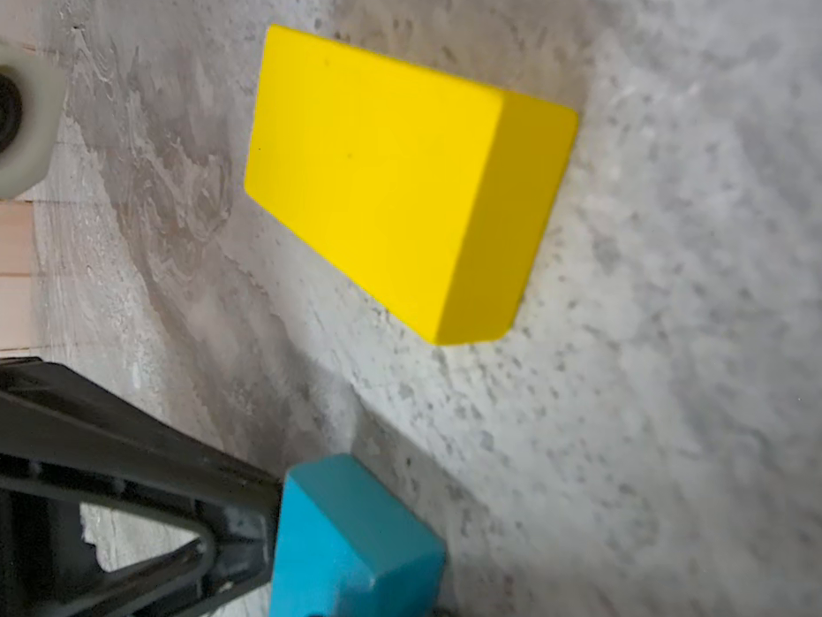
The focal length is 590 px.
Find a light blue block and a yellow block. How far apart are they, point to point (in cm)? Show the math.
Light blue block: at (361, 558), depth ~ 8.8 cm
Yellow block: at (409, 164), depth ~ 7.8 cm
Difference in the image plane ~ 5.2 cm
Depth difference = 8.8 - 7.8 = 1.0 cm
Distance = sqrt(difference in the image plane**2 + depth difference**2) = sqrt(5.2**2 + 1.0**2) = 5.3 cm
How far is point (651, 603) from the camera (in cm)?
6.9
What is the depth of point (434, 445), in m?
0.097
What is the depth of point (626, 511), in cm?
7.1
